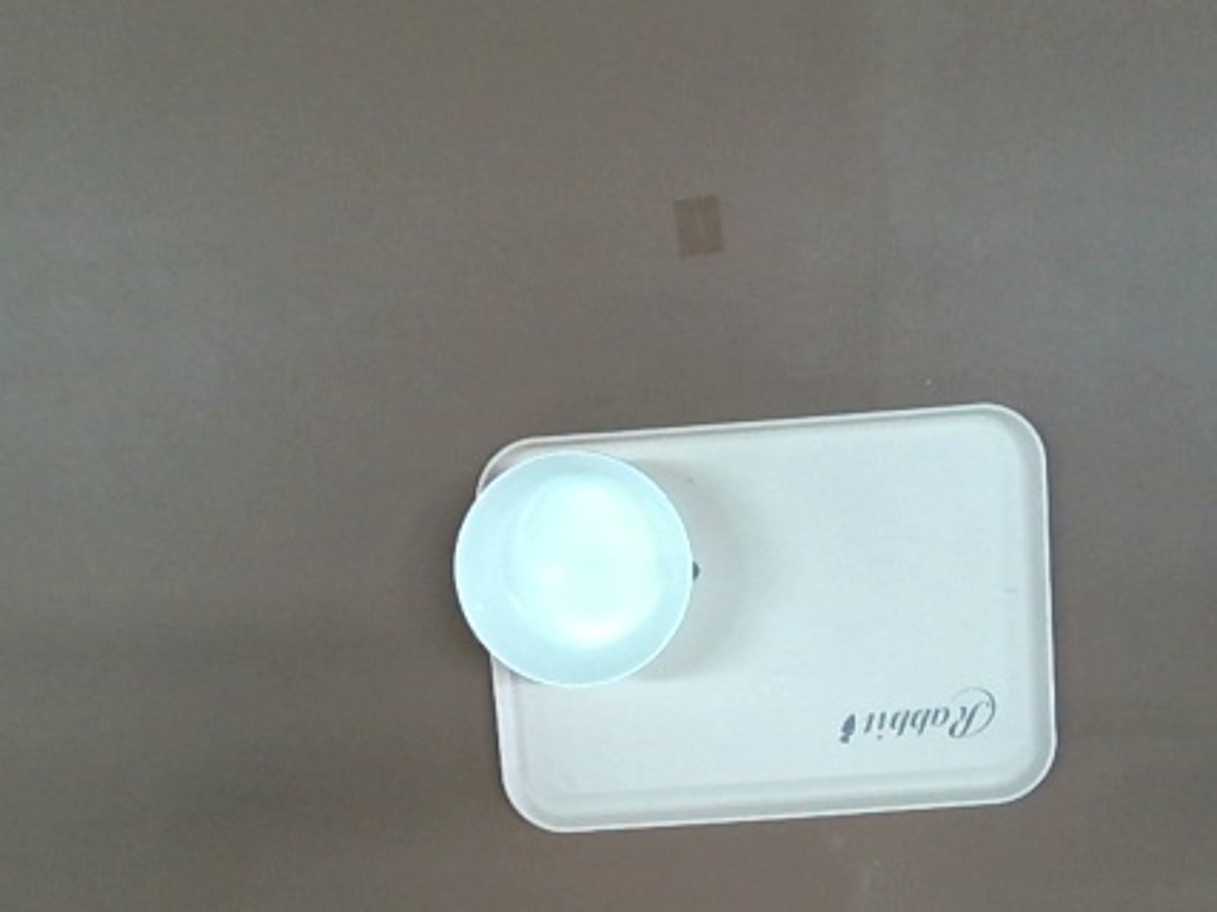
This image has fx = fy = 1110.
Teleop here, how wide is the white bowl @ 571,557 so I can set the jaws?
It measures about 12.0 cm.
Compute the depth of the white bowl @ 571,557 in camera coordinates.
I'd estimate 58.9 cm.
